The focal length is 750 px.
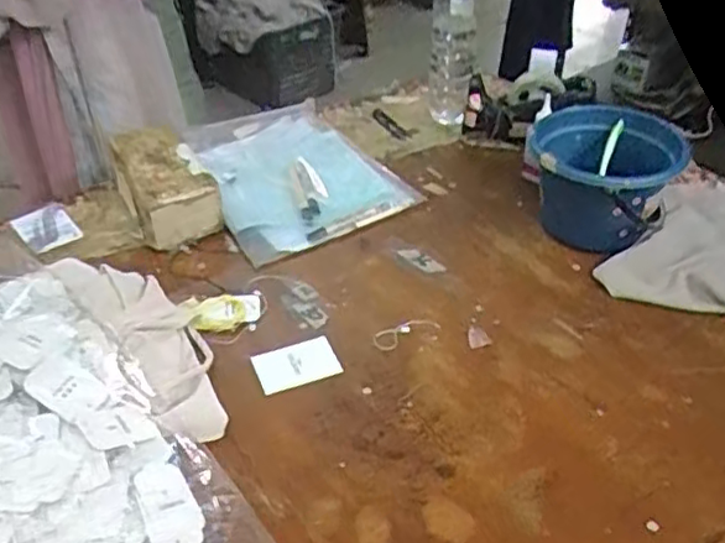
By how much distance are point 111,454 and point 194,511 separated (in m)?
0.10

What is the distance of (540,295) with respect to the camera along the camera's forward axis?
0.91 m

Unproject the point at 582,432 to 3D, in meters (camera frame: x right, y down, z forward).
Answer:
(0.222, 0.163, 0.764)

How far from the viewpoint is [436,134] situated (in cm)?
121.1

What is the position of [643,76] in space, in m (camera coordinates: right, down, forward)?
(0.856, -0.595, 2.293)

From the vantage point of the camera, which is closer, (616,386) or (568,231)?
(616,386)

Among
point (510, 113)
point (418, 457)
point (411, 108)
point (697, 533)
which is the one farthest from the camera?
point (411, 108)

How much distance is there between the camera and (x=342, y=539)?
680 mm

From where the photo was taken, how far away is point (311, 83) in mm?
2768

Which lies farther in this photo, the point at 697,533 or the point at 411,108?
the point at 411,108

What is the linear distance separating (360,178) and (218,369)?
1.248 feet

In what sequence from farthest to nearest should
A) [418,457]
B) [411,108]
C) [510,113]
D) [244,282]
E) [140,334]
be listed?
[411,108], [510,113], [244,282], [140,334], [418,457]

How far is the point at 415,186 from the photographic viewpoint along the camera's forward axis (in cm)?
109.2

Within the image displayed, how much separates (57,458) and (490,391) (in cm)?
43.6

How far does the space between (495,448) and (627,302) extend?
273mm

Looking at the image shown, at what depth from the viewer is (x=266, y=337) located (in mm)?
900

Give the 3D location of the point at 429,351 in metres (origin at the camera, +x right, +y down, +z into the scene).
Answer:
(0.076, 0.091, 0.853)

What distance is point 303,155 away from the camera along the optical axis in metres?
1.18

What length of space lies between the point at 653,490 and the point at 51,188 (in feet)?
3.76

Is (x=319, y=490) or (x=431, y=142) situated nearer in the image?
(x=319, y=490)

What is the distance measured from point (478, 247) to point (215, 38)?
166.7 centimetres

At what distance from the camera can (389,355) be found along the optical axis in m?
0.86

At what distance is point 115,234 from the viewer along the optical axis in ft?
3.32
